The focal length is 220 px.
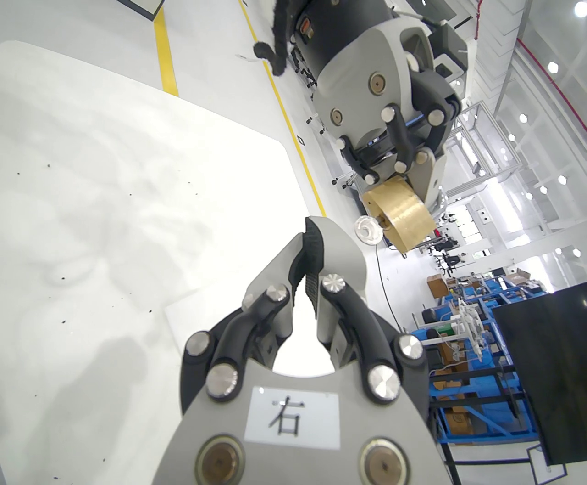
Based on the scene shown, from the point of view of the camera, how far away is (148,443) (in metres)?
0.213

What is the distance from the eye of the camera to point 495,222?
537.3 cm

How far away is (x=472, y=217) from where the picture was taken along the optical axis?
218.41 inches

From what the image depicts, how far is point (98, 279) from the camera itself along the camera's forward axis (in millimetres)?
241

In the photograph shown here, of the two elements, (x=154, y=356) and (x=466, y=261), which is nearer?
(x=154, y=356)

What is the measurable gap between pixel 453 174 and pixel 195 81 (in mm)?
3269

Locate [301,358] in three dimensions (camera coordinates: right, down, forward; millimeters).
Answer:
(0, 251, 425)

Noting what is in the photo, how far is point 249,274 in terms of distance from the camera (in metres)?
0.415

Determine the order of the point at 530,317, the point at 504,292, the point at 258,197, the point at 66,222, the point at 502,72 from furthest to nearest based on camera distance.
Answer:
the point at 502,72, the point at 504,292, the point at 530,317, the point at 258,197, the point at 66,222

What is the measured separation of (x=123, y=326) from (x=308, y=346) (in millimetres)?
337

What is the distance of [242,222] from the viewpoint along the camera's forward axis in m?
0.453

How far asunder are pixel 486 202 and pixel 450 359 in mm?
4793

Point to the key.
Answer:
(367, 228)

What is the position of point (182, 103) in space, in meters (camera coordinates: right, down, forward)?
(-0.255, -0.275, 0.452)

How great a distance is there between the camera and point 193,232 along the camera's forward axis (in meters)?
0.360

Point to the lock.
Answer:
(404, 215)

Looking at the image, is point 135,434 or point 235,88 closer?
point 135,434

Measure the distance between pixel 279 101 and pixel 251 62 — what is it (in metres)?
0.551

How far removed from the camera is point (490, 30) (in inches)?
156.46
